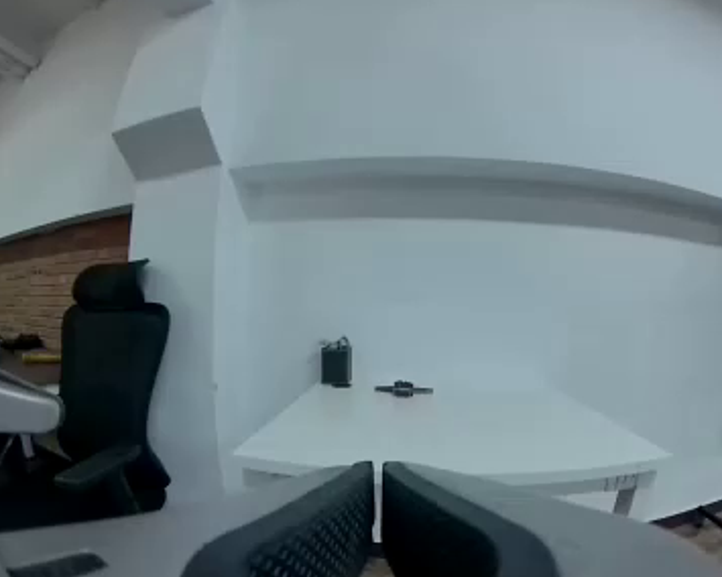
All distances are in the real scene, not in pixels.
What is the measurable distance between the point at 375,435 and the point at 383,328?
530mm

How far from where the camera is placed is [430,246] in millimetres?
1121

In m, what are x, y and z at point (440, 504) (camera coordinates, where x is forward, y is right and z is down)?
(0.067, 0.020, 0.055)

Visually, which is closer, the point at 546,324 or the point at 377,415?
the point at 377,415

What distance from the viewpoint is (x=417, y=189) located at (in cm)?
114.5

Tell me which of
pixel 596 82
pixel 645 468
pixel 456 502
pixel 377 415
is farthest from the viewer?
pixel 596 82

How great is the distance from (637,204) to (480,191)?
723mm

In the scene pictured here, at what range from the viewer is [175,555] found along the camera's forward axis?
44 mm

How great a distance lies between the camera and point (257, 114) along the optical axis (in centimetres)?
105.6

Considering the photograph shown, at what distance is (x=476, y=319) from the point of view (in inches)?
42.40

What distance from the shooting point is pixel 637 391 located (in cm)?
96.2

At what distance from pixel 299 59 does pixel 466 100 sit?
2.146 ft

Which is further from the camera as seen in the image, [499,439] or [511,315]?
[511,315]

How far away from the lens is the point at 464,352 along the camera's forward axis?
3.519 feet

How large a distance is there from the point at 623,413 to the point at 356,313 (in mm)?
1183

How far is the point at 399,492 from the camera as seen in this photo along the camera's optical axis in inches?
3.30

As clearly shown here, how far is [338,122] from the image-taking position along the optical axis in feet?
3.331

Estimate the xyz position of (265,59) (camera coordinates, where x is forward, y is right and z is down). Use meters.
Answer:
(1.068, -0.389, -0.923)

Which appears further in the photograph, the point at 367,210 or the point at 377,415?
the point at 367,210

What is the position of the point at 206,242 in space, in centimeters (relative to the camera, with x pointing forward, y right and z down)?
(101.9, -54.1, -16.4)

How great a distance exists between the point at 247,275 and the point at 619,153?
1516mm

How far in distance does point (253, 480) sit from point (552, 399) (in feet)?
2.833

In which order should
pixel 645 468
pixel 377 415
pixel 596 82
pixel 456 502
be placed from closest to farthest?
pixel 456 502
pixel 645 468
pixel 377 415
pixel 596 82
